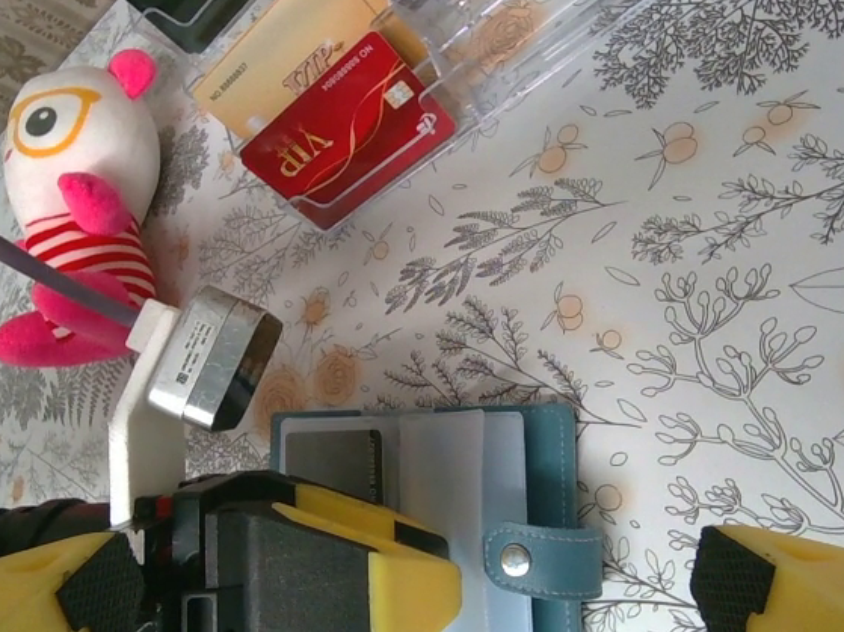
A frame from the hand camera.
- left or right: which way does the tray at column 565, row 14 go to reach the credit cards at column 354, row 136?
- Left.
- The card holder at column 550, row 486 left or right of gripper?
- Right.
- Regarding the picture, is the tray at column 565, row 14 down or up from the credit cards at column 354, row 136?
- Up.
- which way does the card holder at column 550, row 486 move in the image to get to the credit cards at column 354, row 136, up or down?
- Up.
